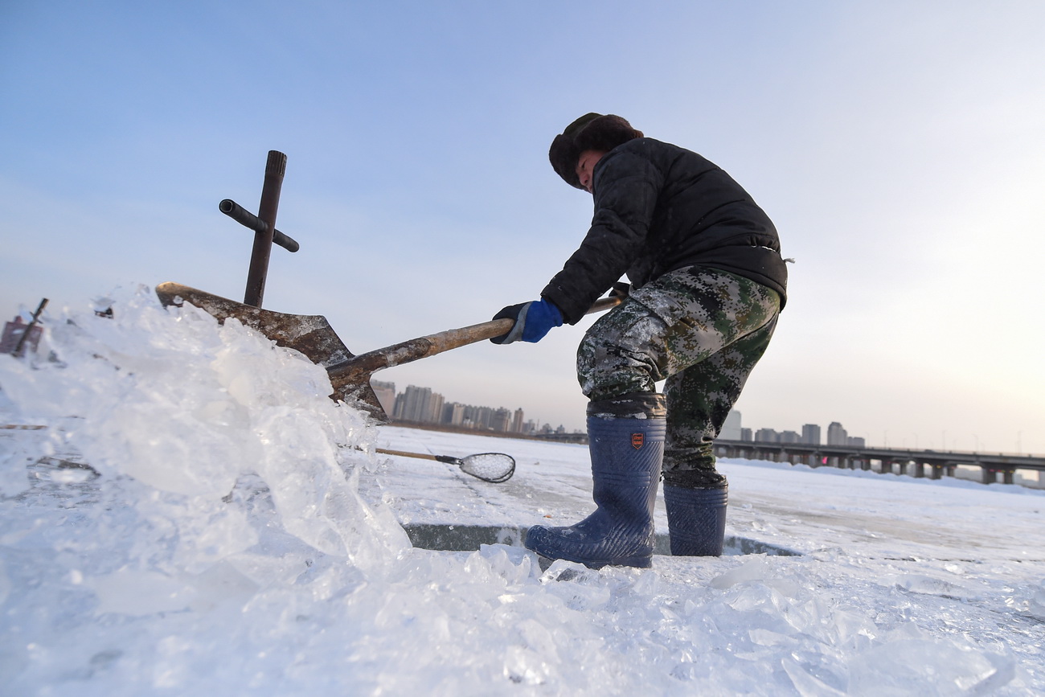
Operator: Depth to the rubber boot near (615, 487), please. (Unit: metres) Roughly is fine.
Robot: 1.20 m.
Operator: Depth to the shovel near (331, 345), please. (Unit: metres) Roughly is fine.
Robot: 1.62 m.
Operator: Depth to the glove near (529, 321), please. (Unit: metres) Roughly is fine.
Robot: 1.54 m.
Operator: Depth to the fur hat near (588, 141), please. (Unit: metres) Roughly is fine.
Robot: 1.79 m.
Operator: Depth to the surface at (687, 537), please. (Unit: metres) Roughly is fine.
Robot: 1.57 m.
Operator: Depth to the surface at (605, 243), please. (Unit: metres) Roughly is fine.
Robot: 1.44 m.
